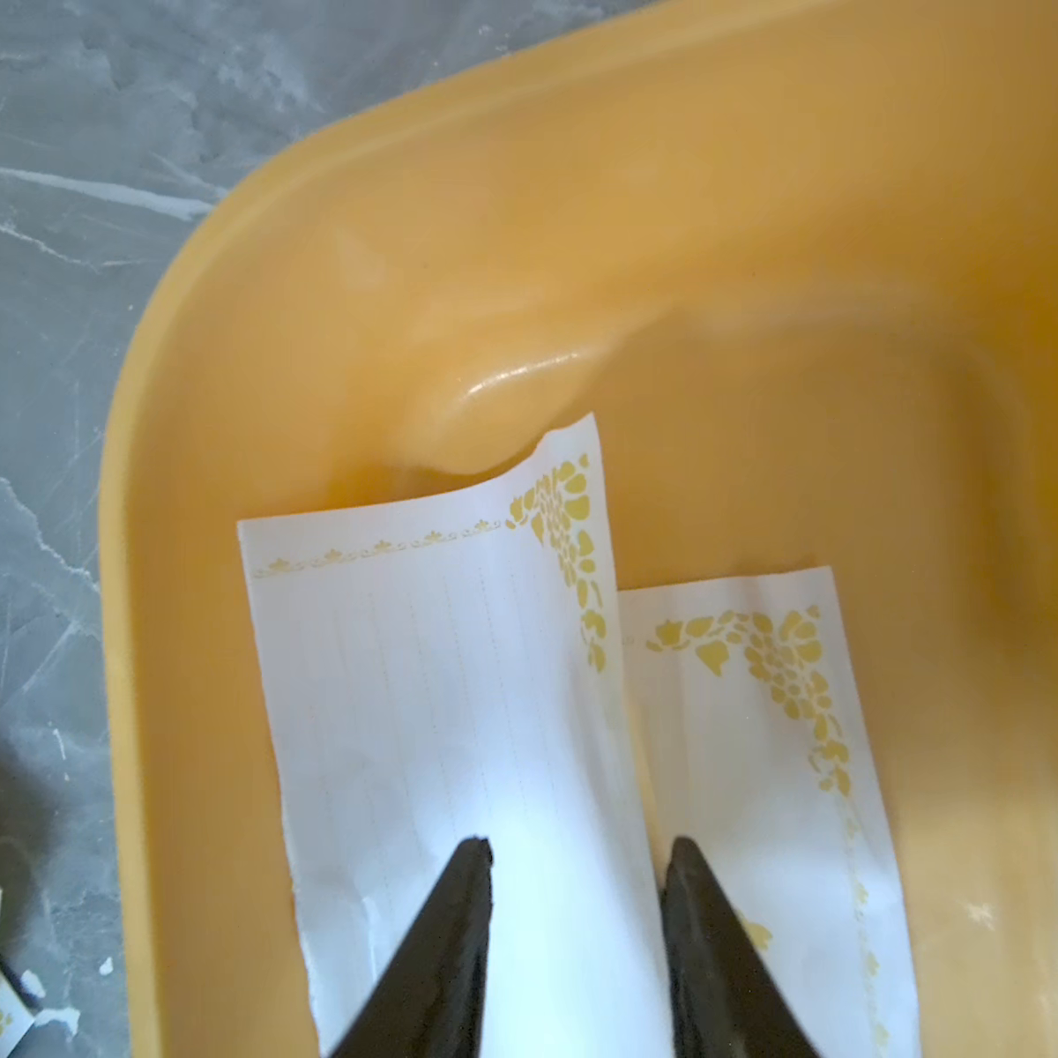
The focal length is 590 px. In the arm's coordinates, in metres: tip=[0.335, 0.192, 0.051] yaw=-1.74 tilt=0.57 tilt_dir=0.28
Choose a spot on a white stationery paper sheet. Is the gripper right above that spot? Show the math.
White stationery paper sheet: pixel (435, 614)
Going straight down, the gripper lands at: (605, 799)
Error right in the picture ≈ -0.038 m
Error up in the picture ≈ 0.035 m
Picture right, in the arm's axes = (cos(yaw), sin(yaw)) = (cos(-1.74), sin(-1.74)) = (-0.168, -0.986)
Picture up, in the arm's axes = (-sin(yaw), cos(yaw)) = (0.986, -0.168)
Move = error right · picture right + error up · picture up = -0.038 · (-0.168, -0.986) + 0.035 · (0.986, -0.168) = (0.041, 0.032) m
Target = tip + move = (0.335, 0.192) + (0.041, 0.032) = (0.376, 0.224) m
Distance to move = √(0.041² + 0.032²) = 0.052 m
Lined up (within 0.02 m)? 0.052 ≥ 0.02, so no
